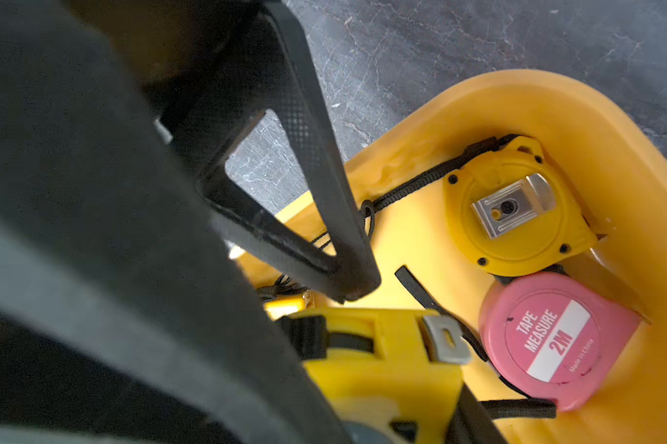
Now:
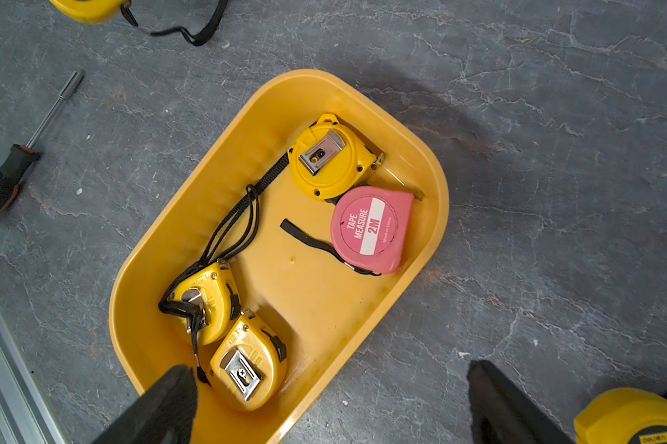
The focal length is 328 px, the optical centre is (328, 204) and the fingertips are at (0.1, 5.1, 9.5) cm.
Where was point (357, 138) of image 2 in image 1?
[572, 197]
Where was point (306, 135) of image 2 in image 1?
[489, 166]
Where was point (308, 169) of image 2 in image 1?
[482, 225]
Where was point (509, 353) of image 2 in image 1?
out of view
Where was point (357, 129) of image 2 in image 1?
[570, 179]
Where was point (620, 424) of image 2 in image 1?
out of view
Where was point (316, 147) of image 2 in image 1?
[506, 195]
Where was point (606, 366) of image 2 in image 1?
out of view
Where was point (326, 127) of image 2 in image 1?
[524, 163]
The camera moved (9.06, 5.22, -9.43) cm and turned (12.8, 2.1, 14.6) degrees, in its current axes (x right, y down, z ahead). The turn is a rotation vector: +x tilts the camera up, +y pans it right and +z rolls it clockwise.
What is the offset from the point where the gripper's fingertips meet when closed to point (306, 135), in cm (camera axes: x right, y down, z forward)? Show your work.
Same point in image 1: (489, 166)
Lens distortion: small
Corrected for the turn = (489, 166) rotated by (-12.8, -2.1, -14.6) degrees = (467, 202)
Disparity in x = 467 - 306 = 161 px
Pixels from centre = 467 - 328 = 139 px
Depth = (focal length * move right - pixels from centre * move ahead) / disparity = (328 * 9.06 - 139 * (-9.43)) / 161 = (2971.68 - (-1310.77)) / 161 = 4282.45 / 161 = 26.6 cm
Right of the camera: about -1.7 cm
Down from the camera: about -5.2 cm
From the fingertips = (right, down, depth) - fingertips = (-1.7, -5.2, 26.6) - (0.1, 5.1, 9.5) = (-1.8, -10.3, 17.1) cm
Is that point where the fingertips would close? no
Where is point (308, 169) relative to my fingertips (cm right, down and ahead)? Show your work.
Same point in image 1: (482, 225)
Lens distortion: small
Corrected for the turn = (482, 225) rotated by (-12.8, -2.1, -14.6) degrees = (481, 260)
Disparity in x = 481 - 308 = 173 px
Pixels from centre = 481 - 328 = 153 px
Depth = (focal length * move right - pixels from centre * move ahead) / disparity = (328 * 9.06 - 153 * (-9.43)) / 173 = (2971.68 - (-1442.79)) / 173 = 4414.47 / 173 = 25.5 cm
Right of the camera = (x - centre x) * depth / focal length = (308 - 328) * 25.5 / 328 = -1.6 cm
Down from the camera = (y - centre y) * depth / focal length = (169 - 204) * 25.5 / 328 = -2.7 cm
From the fingertips = (right, down, depth) - fingertips = (-1.6, -2.7, 25.5) - (0.1, 5.1, 9.5) = (-1.7, -7.8, 16.0) cm
Is that point where the fingertips would close? no
